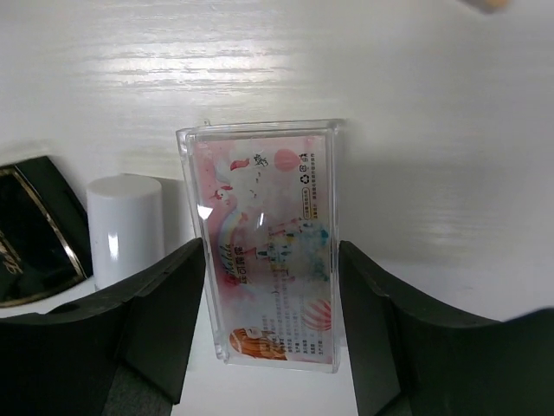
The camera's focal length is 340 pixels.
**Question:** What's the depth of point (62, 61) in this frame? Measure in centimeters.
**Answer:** about 14.3 centimeters

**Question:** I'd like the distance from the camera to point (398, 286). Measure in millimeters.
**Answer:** about 93 millimeters

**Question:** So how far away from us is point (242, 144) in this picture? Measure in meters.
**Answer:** about 0.131 meters

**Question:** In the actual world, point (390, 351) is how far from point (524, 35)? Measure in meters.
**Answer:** about 0.123 meters

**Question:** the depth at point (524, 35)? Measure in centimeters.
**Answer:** about 12.0 centimeters

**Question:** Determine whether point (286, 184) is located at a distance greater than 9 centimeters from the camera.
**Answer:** yes

